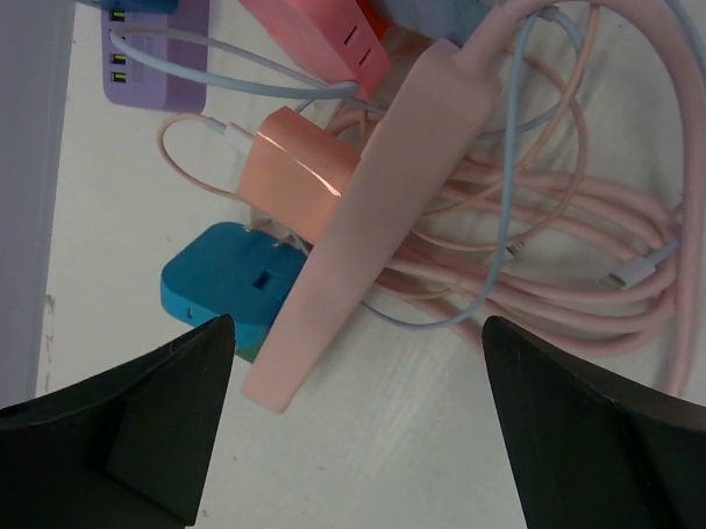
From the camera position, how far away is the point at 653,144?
0.184 m

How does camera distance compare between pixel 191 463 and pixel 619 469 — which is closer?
pixel 619 469

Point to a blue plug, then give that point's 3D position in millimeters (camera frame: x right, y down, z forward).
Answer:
(225, 287), at (-59, 11, 213)

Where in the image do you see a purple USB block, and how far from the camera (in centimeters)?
(152, 91), 26.1 centimeters

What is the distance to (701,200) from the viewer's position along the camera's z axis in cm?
17.4

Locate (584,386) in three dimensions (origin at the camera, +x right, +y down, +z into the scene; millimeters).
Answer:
(45, 24, 87)

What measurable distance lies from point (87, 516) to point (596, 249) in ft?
0.671

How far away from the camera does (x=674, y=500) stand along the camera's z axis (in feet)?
0.192

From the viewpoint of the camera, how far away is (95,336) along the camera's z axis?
1.215 ft

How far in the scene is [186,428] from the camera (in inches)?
4.40

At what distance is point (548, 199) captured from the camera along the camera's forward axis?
206 millimetres

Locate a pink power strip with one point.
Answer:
(382, 197)

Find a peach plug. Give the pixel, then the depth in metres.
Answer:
[296,174], 0.179 metres

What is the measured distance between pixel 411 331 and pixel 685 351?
0.126 metres

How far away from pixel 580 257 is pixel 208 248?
178 mm

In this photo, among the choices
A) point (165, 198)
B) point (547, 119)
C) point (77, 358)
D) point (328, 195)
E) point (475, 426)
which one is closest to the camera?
point (328, 195)

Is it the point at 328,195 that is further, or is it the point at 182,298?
the point at 182,298

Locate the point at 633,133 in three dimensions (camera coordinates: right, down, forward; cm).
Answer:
(11.6, -5.4, 18.6)

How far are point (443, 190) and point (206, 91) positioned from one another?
156 mm

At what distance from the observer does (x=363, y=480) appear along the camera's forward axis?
28.4 centimetres

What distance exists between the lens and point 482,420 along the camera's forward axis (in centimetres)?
24.1

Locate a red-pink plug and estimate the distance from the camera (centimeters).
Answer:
(312, 29), 15.6 centimeters
